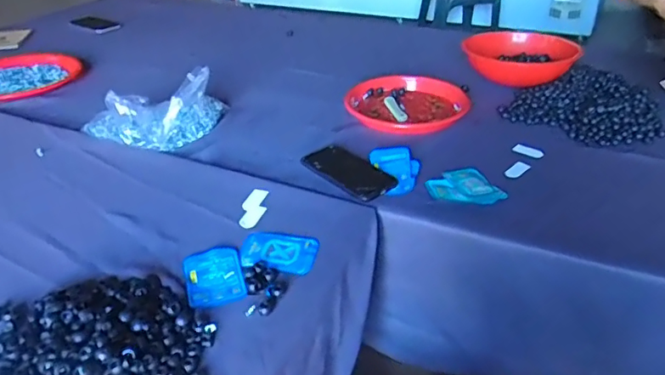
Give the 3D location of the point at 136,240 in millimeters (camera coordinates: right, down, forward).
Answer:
(-260, 70, 711)

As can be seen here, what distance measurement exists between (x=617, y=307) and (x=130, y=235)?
656 millimetres

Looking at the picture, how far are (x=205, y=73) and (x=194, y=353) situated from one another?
21.44 inches

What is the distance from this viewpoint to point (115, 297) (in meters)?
0.589

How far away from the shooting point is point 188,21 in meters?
1.764

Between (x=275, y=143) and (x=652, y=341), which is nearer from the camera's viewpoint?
(x=652, y=341)

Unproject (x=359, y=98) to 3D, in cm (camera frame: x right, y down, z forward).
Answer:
(5.6, -18.3, 107.0)

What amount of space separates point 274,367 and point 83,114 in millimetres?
722

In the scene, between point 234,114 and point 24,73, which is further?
point 24,73

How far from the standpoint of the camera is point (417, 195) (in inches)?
31.25

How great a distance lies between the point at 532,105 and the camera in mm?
1011

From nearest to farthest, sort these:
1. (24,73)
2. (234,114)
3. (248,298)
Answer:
(248,298) < (234,114) < (24,73)

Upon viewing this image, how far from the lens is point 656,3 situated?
889 millimetres

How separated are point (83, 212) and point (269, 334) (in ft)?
1.220

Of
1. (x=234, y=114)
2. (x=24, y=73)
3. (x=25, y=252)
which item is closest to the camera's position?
(x=25, y=252)

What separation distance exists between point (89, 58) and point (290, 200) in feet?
2.860

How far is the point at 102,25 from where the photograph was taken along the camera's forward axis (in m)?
1.596

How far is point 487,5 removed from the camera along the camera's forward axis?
2660mm

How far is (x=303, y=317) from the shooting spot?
611 mm

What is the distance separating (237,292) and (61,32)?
49.61 inches

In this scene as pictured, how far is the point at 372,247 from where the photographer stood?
0.741m

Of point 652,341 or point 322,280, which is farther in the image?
point 652,341

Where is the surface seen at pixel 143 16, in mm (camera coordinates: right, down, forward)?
(-603, -544, 1683)
